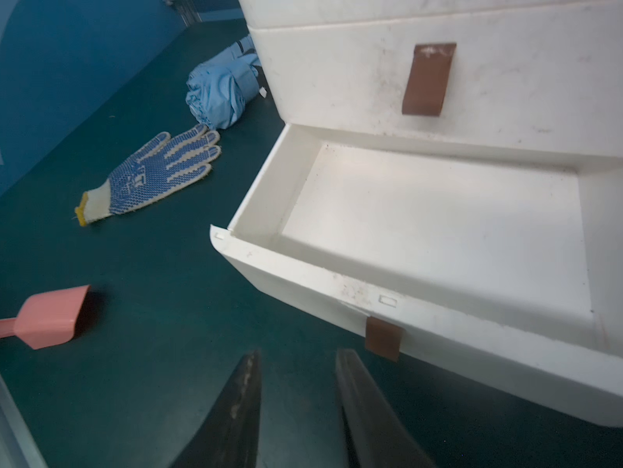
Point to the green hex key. I don't see any green hex key in this image.
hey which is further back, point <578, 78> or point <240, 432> Of point <578, 78> and point <240, 432>, the camera is farther from point <578, 78>.
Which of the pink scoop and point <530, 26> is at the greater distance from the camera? When the pink scoop and point <530, 26> are compared by camera distance, the farther is the pink scoop.
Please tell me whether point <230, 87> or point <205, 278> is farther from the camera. As for point <230, 87> and point <205, 278>, the farther away is point <230, 87>.
